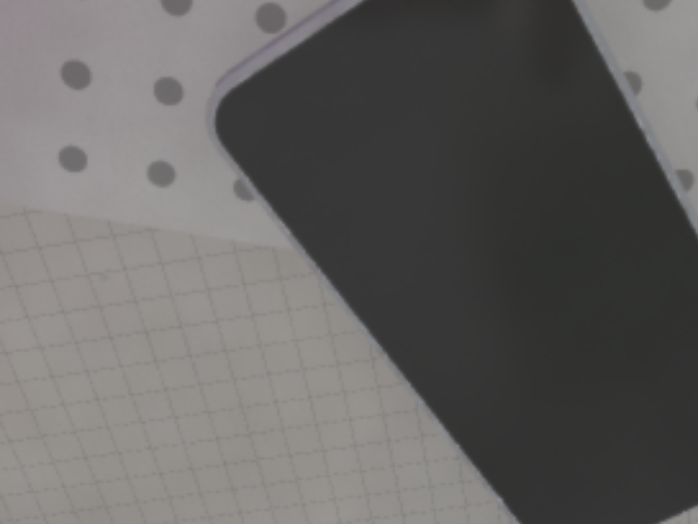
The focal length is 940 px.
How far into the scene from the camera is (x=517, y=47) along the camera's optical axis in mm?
180

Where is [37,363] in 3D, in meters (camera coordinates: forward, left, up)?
(0.225, 0.074, -0.024)

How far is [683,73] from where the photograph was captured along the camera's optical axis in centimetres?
19.0

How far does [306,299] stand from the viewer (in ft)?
0.71

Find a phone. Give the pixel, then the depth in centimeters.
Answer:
(511, 235), 19.8 centimeters

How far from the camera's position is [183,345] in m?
0.22

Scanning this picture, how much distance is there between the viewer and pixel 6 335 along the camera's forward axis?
0.22 metres

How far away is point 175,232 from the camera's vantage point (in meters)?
0.21

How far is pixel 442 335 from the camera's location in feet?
0.69

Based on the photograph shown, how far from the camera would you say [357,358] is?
22.4 centimetres
